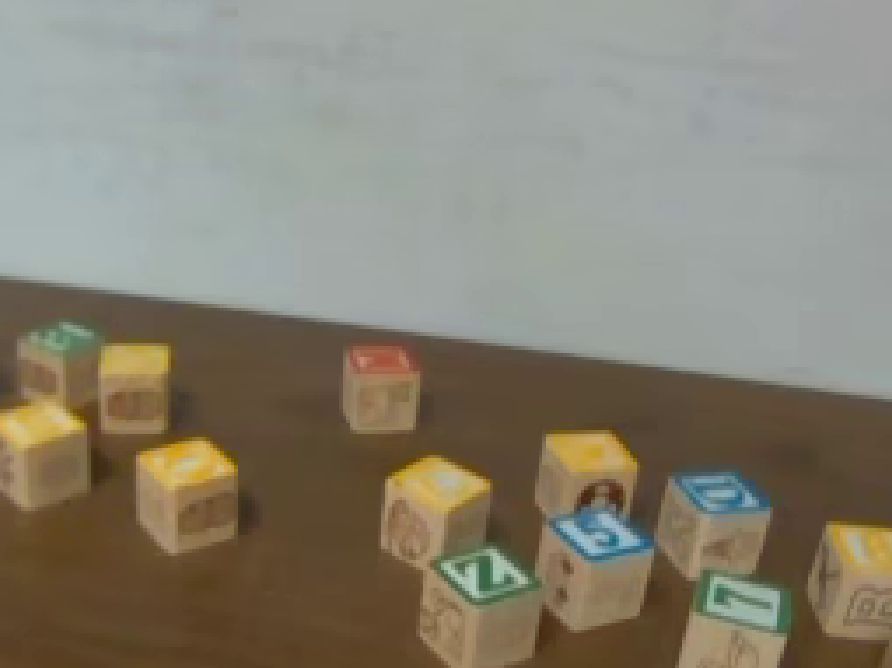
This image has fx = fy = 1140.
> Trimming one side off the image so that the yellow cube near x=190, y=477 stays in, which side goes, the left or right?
right
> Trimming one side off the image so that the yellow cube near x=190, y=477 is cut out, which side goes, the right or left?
left
